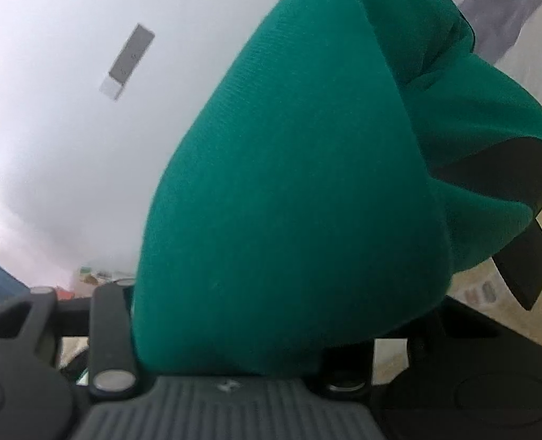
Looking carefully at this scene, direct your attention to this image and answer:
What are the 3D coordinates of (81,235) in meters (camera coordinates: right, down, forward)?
(-1.007, 0.096, 1.922)

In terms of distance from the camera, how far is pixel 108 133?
1.605m

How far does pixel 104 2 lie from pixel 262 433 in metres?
1.665

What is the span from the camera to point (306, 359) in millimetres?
67

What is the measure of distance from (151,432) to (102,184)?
1.885 metres

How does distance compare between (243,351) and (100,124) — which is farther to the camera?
(100,124)

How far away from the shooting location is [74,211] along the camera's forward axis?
1.838 meters

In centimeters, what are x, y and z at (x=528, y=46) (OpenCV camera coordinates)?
(22.2, -13.7, 25.2)

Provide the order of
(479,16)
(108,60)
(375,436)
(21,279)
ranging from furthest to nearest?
1. (21,279)
2. (108,60)
3. (479,16)
4. (375,436)

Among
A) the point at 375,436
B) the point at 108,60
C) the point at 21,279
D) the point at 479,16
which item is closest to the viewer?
the point at 375,436

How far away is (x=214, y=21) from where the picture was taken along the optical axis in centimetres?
133.7

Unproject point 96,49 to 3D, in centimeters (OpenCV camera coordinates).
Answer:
(-72.1, -70.6, 139.7)

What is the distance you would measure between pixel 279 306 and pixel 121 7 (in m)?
1.615

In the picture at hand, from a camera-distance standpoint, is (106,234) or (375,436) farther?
(106,234)

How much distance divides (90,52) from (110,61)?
0.102 meters

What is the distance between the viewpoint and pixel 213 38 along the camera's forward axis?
137.4 cm

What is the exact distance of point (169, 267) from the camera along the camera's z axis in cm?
6.5

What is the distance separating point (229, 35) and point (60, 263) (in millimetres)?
1597

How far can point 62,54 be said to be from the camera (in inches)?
55.19

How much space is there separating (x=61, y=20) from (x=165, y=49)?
502 mm

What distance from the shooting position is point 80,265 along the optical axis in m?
2.040

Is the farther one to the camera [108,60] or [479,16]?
[108,60]

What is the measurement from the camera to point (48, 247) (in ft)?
6.497
